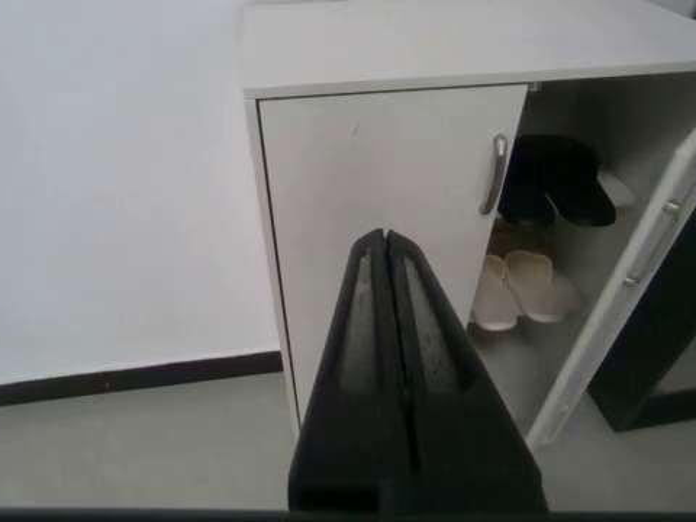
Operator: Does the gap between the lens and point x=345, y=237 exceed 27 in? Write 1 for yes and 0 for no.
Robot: 0
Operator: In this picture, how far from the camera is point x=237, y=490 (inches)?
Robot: 32.8
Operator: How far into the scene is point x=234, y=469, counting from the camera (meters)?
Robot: 0.860
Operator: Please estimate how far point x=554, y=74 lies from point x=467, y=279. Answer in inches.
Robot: 9.2
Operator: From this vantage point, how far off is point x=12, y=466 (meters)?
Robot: 0.862
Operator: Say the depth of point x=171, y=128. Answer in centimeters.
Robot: 64.0
